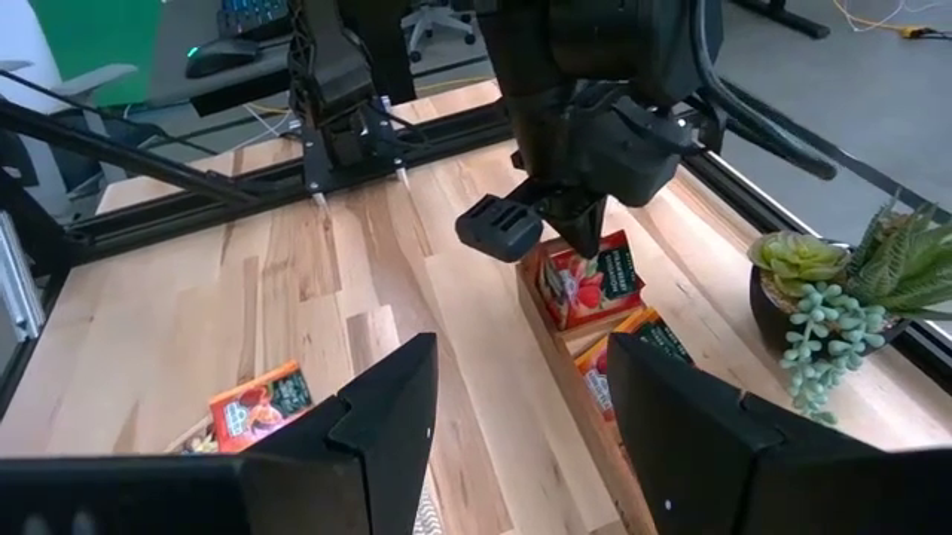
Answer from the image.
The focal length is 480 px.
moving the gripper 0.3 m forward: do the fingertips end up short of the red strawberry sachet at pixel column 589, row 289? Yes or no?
no
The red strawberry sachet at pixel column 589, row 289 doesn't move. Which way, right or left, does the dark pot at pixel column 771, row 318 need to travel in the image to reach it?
left
